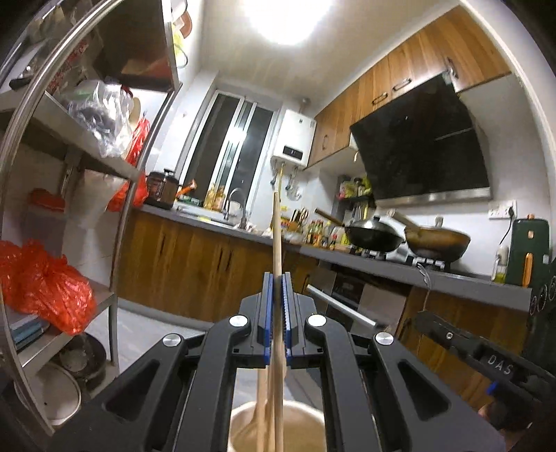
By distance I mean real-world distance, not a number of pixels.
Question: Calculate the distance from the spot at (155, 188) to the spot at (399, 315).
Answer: 1.57m

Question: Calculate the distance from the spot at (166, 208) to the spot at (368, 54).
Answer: 2.04m

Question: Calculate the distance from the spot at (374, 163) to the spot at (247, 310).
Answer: 1.46m

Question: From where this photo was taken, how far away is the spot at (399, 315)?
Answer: 0.51m

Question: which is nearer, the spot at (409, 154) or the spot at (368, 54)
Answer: the spot at (409, 154)

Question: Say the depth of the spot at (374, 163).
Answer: 1.29m

